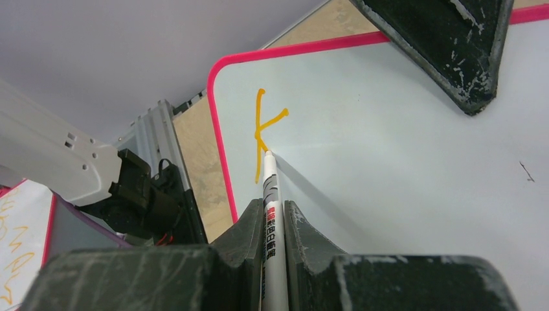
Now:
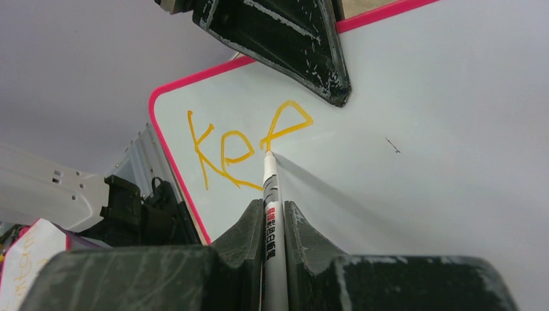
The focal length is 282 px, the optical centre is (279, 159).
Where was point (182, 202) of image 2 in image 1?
[189, 190]
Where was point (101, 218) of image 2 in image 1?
[109, 195]
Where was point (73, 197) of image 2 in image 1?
[83, 167]
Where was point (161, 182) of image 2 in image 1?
[169, 165]
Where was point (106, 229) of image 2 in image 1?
[110, 207]
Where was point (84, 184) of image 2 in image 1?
[97, 154]
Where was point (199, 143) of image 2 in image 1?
[263, 129]
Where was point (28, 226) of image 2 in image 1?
[9, 187]
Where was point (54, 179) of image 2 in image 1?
[67, 143]
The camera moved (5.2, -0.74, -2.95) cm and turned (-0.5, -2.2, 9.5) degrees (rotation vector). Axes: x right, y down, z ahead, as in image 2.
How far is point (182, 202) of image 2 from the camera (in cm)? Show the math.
In image 1: (189, 190)
Lens distortion: small
Without the rotation = (189, 190) rotated by (0.5, 2.2, -9.5) degrees = (207, 201)
Shift in x = 207 − 182 = 25 px
Pixels from centre = 207 − 279 = -72 px
Depth = (focal length × move right − pixels from centre × move ahead) / shift = (282 × 5.2 − (-72) × (-2.95)) / 25 = (1466.4 − 212.4) / 25 = 1254 / 25 = 50.2 cm
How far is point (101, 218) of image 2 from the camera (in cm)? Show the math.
In image 1: (109, 195)
Lens distortion: small
Without the rotation = (109, 195) rotated by (0.5, 2.2, -9.5) degrees = (131, 218)
Shift in x = 131 − 101 = 30 px
Pixels from centre = 131 − 279 = -148 px
Depth = (focal length × move right − pixels from centre × move ahead) / shift = (282 × 5.2 − (-148) × (-2.95)) / 30 = (1466.4 − 436.6) / 30 = 1029.8 / 30 = 34.3 cm
